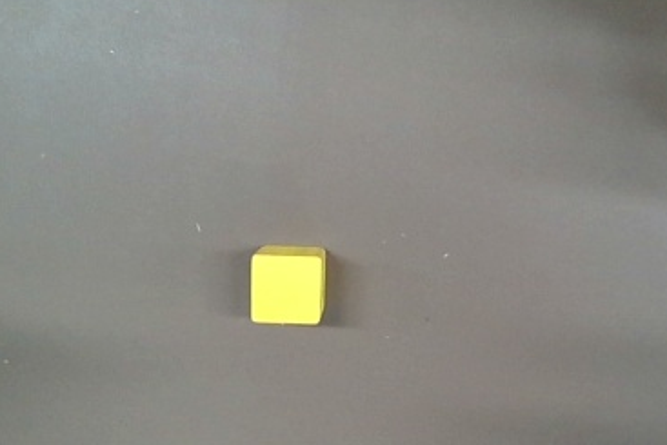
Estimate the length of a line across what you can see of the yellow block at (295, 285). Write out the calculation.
Actual size ~ 5.2 cm
Edge pixels: (251, 285), (324, 285)
Size in the image = 324 - 251 = 73 px
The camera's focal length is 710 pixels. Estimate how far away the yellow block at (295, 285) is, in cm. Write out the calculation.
Distance = focal length * actual size / size in the image = 710 * 5.2 / 73 = 50.6 cm
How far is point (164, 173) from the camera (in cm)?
53.6
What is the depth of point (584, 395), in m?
0.56
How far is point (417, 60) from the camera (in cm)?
51.7
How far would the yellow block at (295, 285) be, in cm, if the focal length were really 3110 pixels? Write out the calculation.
Distance = focal length * actual size / size in the image = 3110 * 5.2 / 73 = 221.5 cm
